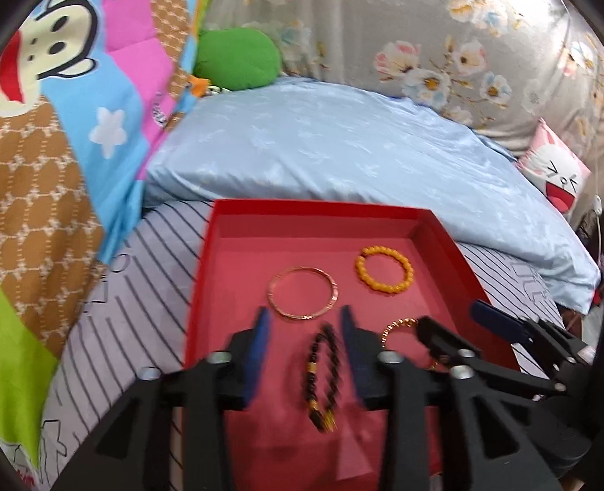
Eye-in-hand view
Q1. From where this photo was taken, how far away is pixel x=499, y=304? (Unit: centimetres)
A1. 22.3 cm

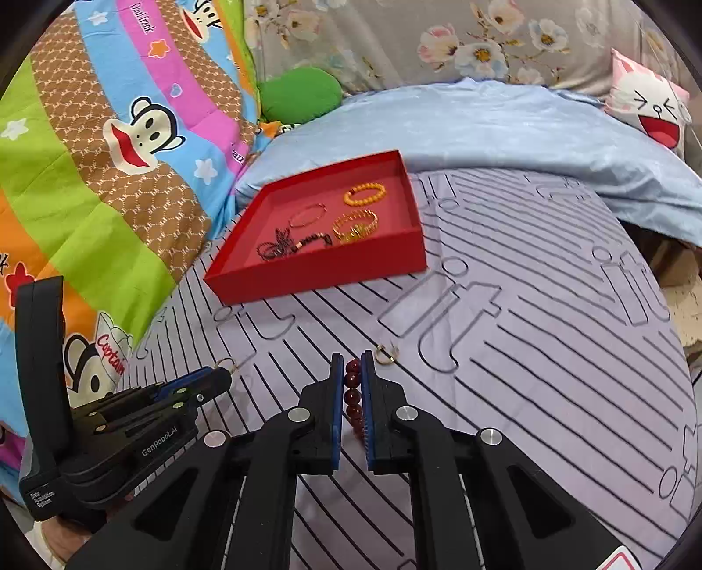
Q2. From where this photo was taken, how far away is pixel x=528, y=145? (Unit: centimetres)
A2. 34.2 cm

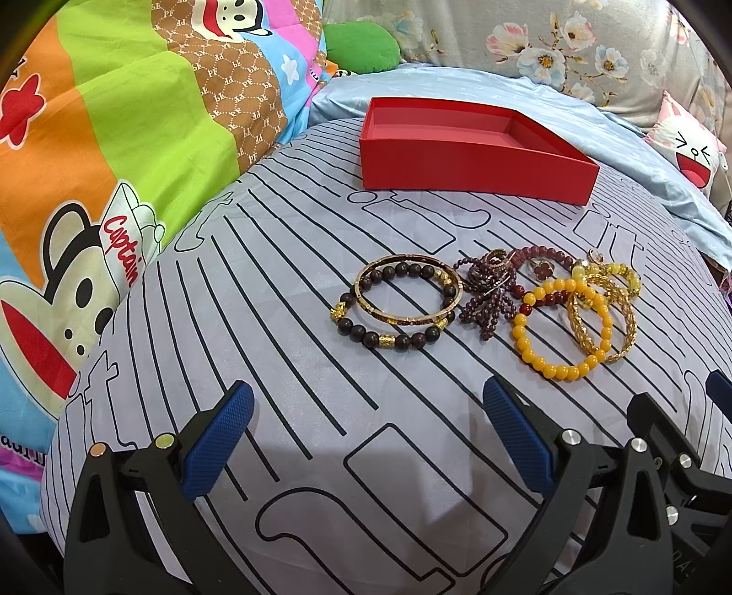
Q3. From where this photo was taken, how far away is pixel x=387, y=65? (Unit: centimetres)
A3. 79.1 cm

